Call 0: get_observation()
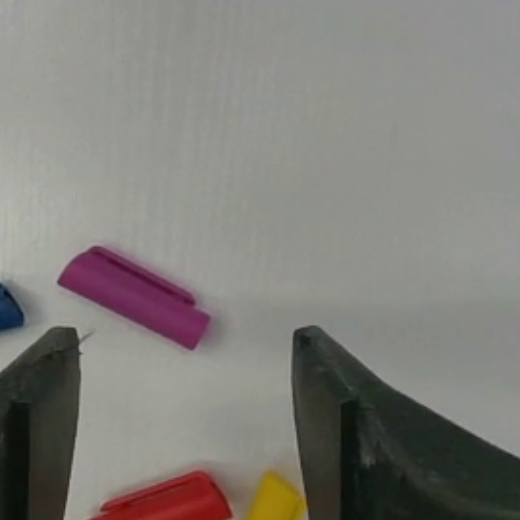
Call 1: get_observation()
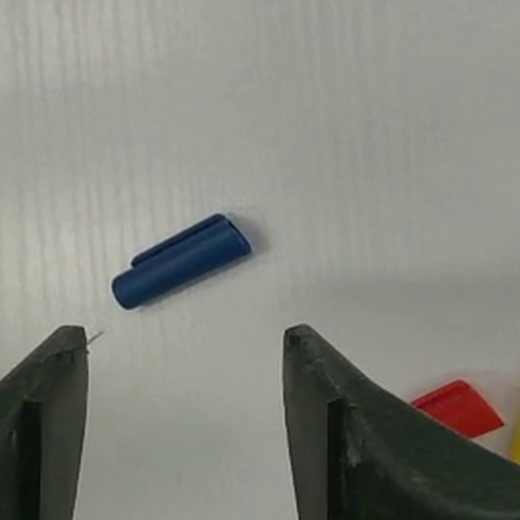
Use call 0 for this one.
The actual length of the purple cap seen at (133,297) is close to four centimetres.
